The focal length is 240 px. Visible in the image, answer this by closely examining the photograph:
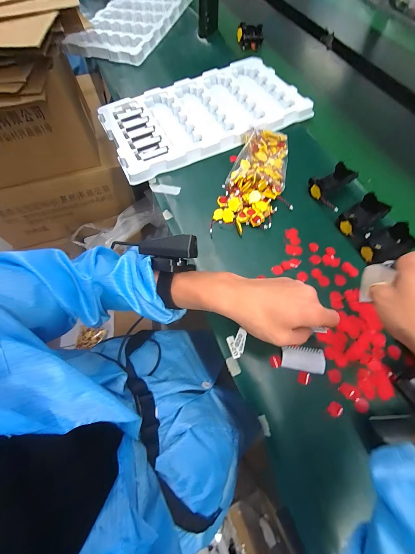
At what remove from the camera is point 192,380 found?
461 millimetres

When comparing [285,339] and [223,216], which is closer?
[285,339]

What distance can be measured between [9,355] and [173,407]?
0.285 m

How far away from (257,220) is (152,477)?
410mm

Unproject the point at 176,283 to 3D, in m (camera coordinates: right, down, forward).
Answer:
(-0.038, 0.008, 0.288)

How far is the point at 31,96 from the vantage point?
1.607 feet

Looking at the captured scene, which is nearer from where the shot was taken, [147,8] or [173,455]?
[173,455]

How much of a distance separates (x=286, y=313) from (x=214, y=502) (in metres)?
0.379

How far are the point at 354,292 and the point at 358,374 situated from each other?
0.117m

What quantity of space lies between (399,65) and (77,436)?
4.247ft

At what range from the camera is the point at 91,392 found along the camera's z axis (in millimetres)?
249

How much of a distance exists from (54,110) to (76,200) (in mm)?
263

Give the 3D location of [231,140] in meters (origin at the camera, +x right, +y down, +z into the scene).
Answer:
(0.050, -0.282, 0.492)

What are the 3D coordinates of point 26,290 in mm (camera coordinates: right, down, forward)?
(-204, 15, 268)

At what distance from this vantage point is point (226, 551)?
74.7 centimetres

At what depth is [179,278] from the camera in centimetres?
29.2

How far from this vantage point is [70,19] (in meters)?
0.482

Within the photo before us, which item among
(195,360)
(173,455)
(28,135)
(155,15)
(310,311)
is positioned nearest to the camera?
(310,311)

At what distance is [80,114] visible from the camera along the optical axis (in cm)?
85.4

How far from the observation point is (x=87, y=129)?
90.6cm

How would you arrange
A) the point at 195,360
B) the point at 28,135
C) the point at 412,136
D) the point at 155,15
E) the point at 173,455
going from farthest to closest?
the point at 155,15 → the point at 28,135 → the point at 412,136 → the point at 195,360 → the point at 173,455

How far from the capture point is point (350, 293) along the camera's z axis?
361 millimetres

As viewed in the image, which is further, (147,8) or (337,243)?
(147,8)
